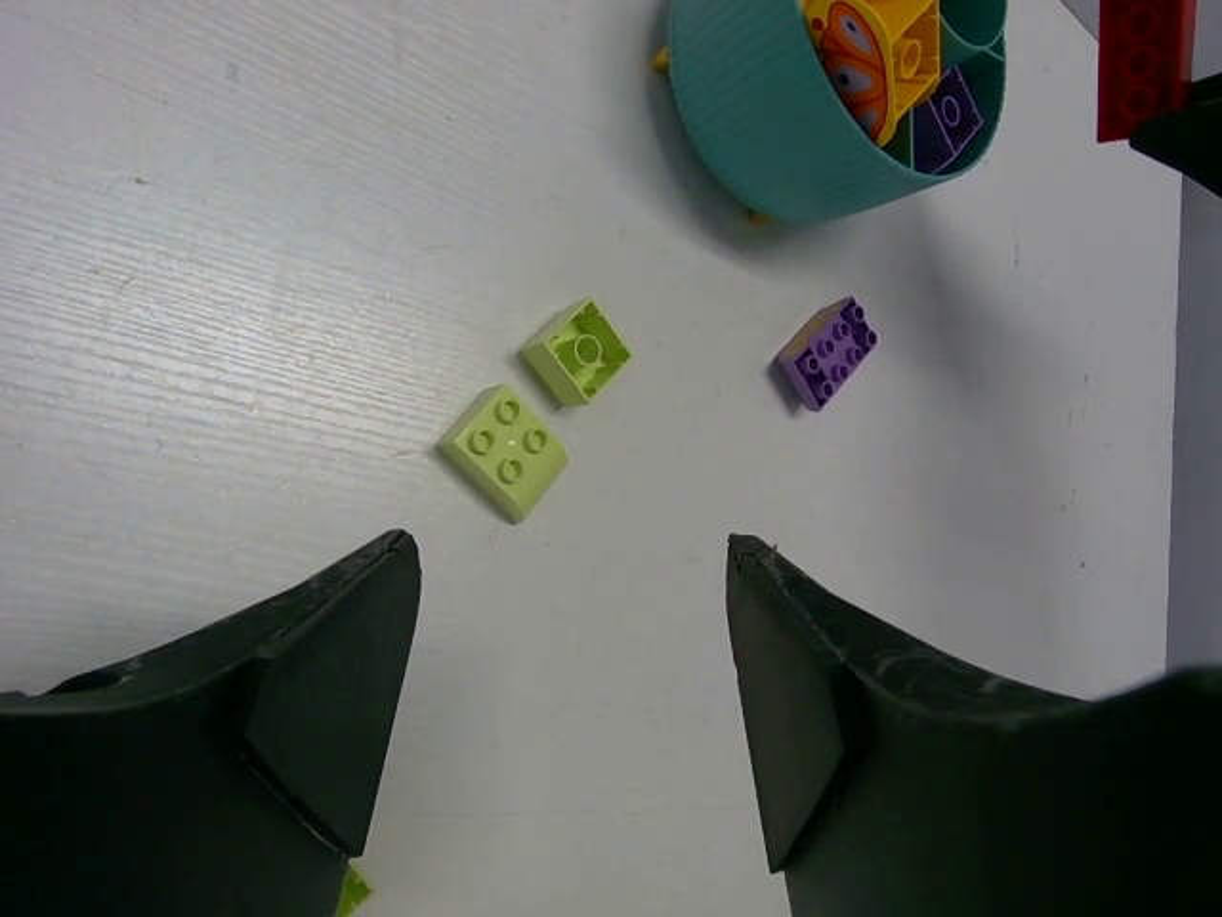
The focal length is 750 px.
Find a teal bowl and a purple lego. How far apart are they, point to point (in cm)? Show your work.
Teal bowl: at (770, 125), depth ≈ 30.8 cm
Purple lego: at (837, 339), depth ≈ 39.4 cm
Offset in the image plane ≈ 9.2 cm
Depth offset = 39.4 - 30.8 = 8.6 cm
Total distance = sqrt(offset in the image plane^2 + depth offset^2) = sqrt(9.2^2 + 8.6^2) = 12.6 cm
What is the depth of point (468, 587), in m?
0.298
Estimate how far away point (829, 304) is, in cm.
42.1
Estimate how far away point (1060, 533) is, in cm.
55.2
